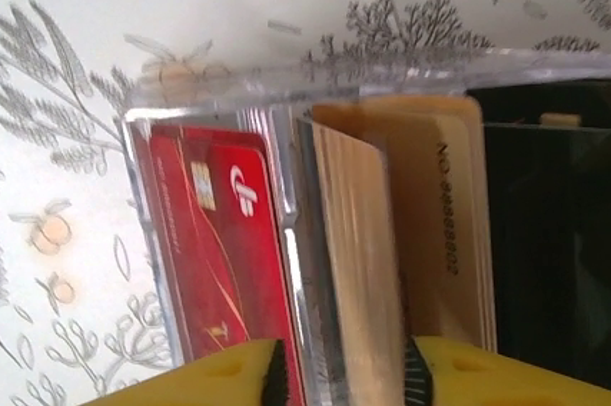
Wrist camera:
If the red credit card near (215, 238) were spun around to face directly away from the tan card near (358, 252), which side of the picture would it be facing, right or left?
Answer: Left.
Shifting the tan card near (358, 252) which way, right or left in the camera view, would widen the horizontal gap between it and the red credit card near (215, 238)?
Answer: Right.
